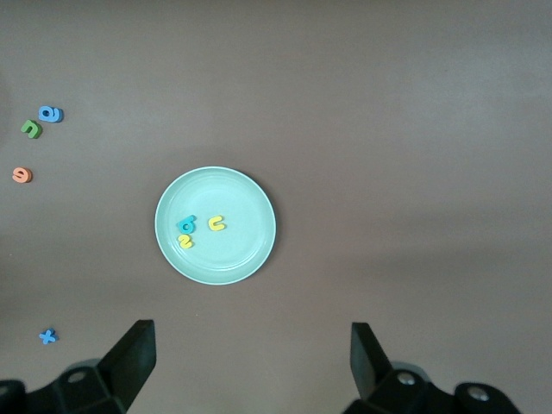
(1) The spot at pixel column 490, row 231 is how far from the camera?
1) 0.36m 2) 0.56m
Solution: 2
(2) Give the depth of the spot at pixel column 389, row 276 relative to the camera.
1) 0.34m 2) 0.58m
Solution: 2
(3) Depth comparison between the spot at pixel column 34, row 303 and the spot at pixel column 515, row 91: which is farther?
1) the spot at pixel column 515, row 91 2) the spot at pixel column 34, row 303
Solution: 2
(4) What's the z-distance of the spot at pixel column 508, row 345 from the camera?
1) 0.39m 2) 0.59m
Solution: 2
